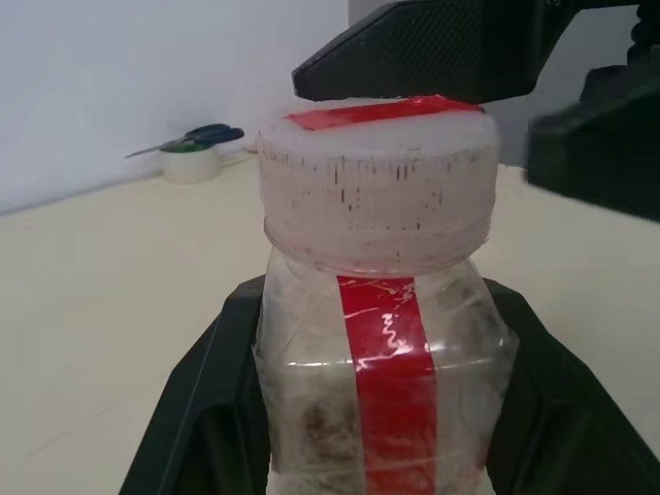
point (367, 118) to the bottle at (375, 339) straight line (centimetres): 3.5
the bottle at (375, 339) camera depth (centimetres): 5.9
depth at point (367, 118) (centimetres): 6.5
